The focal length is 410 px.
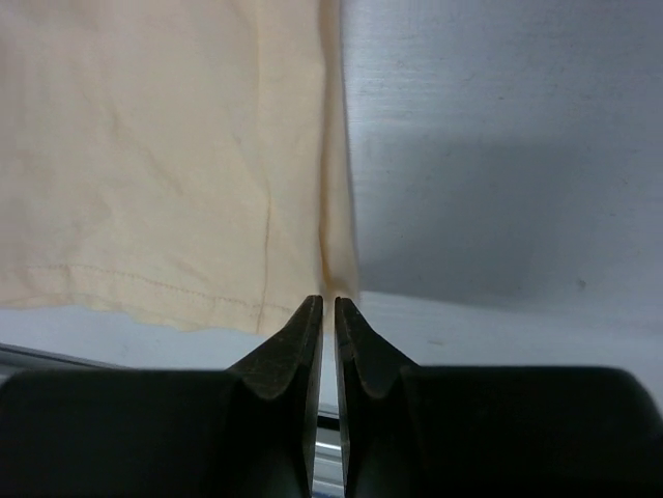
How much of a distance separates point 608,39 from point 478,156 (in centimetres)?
4.0

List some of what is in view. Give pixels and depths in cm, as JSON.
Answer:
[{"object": "underwear", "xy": [155, 156], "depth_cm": 14.4}]

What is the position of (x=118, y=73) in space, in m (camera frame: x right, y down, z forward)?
(-0.067, -0.056, 0.129)

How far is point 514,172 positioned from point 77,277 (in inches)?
7.74

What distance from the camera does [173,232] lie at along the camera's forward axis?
0.540 ft

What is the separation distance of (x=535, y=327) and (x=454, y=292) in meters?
0.034

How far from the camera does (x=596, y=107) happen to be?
105 millimetres

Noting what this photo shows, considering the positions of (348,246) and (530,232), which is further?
(348,246)

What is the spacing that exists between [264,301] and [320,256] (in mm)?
39

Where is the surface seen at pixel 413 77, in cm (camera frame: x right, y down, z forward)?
(2.3, -4.7, 11.1)

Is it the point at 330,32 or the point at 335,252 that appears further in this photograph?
the point at 335,252

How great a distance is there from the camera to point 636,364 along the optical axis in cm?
15.3

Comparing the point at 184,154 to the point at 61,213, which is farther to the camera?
the point at 61,213

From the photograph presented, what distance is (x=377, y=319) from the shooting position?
16.9cm

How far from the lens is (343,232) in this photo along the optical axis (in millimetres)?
148

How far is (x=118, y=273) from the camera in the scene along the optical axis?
188 mm

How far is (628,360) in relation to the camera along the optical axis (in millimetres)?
153

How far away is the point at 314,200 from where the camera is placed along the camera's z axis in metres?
0.141
